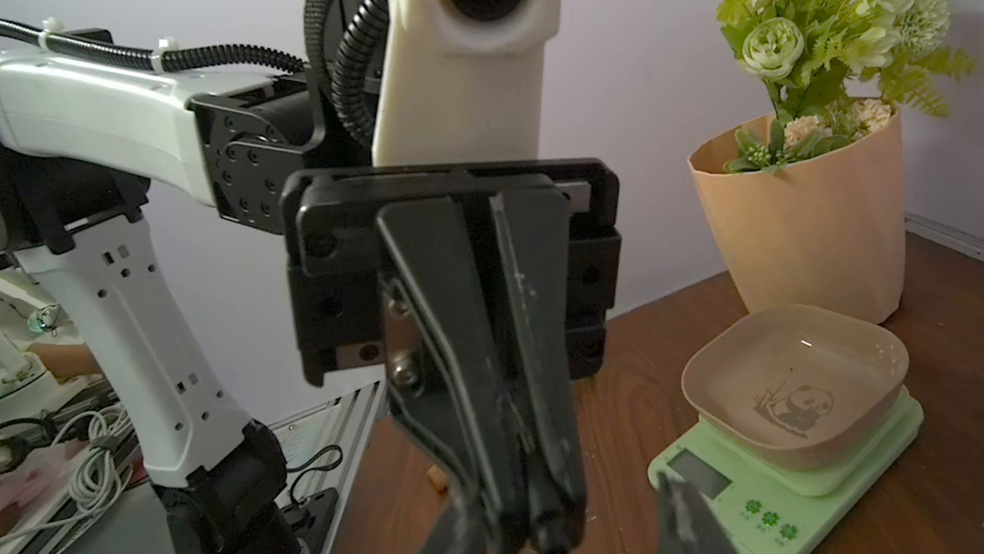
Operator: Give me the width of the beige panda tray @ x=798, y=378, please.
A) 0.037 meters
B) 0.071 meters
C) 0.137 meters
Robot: C)
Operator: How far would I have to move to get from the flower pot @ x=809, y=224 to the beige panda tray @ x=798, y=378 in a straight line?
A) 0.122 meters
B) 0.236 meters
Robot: A)
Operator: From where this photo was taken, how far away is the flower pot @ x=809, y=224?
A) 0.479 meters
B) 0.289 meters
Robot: A)
